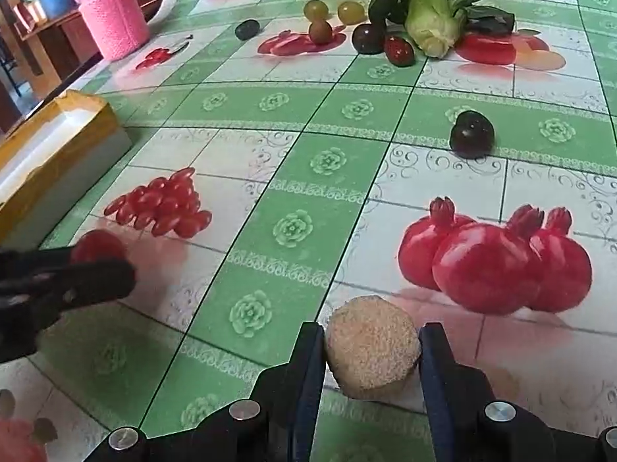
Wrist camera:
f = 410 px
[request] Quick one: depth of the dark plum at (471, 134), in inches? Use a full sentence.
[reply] The camera sees the dark plum at (471, 134) at a depth of 7.9 in.
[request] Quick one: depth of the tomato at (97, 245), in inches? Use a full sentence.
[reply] The camera sees the tomato at (97, 245) at a depth of 6.2 in.
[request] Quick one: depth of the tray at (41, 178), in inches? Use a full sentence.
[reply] The camera sees the tray at (41, 178) at a depth of 8.4 in.
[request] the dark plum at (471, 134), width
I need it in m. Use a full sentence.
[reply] The width across the dark plum at (471, 134) works out to 0.024 m.
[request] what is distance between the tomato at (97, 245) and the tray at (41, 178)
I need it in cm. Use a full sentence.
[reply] From the tomato at (97, 245) to the tray at (41, 178) it is 12.3 cm.
